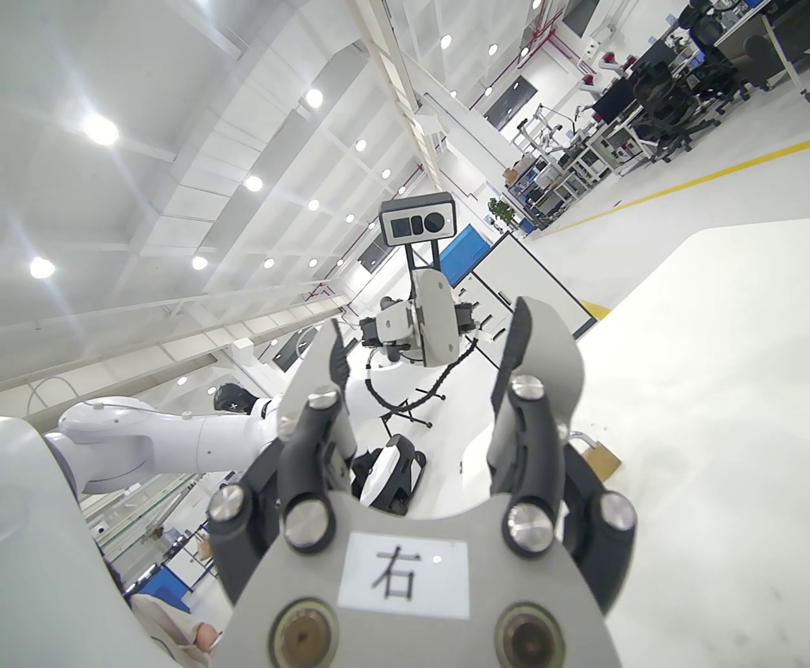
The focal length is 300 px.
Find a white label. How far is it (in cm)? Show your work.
Location: (389, 574)
Endpoints: (344, 570), (468, 581)
Span in the image = sqrt((468 - 344)**2 + (581 - 570)**2) = 124 px
Physical span ~ 2.2 cm
Depth = focal length * physical span / span in the image = 300 * 2.2 / 124 = 5.3 cm
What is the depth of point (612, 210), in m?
3.900
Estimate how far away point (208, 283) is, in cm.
489.3
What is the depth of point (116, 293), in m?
3.771
